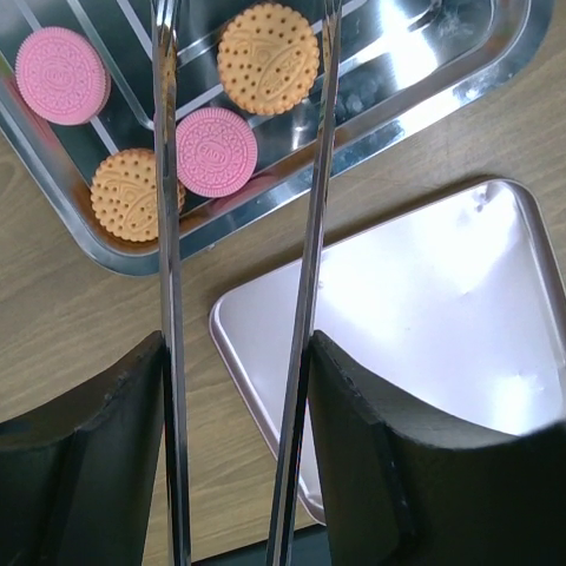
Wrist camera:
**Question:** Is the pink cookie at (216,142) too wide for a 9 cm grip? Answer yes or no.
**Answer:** no

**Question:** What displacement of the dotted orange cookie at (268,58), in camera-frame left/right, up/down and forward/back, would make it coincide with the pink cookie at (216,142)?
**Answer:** left 2.5 cm; down 3.4 cm; forward 1.9 cm

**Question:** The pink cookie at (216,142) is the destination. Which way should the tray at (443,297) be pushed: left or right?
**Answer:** left

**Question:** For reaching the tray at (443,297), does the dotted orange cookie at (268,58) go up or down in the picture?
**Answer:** down

